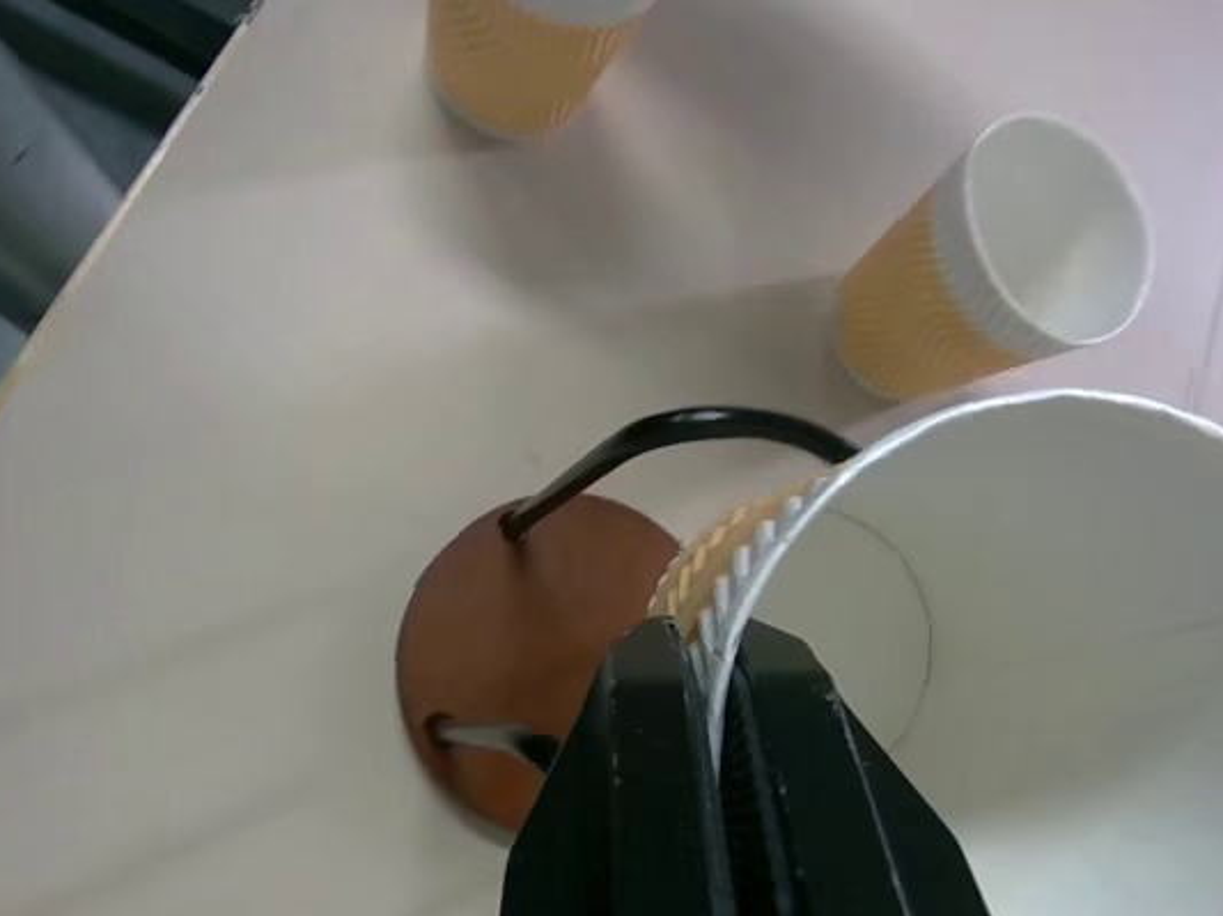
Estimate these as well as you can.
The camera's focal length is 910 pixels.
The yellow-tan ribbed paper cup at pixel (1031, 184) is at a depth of 29 cm.
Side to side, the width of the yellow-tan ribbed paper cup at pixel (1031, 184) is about 7 cm.
